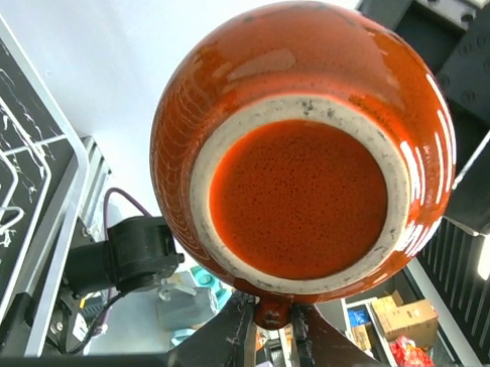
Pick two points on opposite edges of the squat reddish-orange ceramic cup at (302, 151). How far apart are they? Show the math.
Physical size ~ 7.6 cm
Edge pixels: (151, 151), (454, 151)
Apparent size = 454 - 151 = 303 px
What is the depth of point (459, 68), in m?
0.195
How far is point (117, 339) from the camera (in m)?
0.609
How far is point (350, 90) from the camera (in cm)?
8.2
